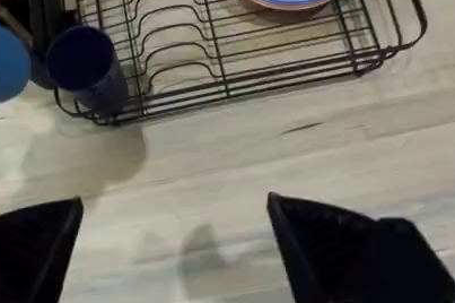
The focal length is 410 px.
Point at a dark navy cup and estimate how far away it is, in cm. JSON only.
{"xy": [81, 62], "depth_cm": 47.1}
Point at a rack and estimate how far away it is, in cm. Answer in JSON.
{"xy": [210, 49], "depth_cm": 54.8}
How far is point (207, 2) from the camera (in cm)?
56.0
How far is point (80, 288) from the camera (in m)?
0.50
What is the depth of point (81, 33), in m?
0.44
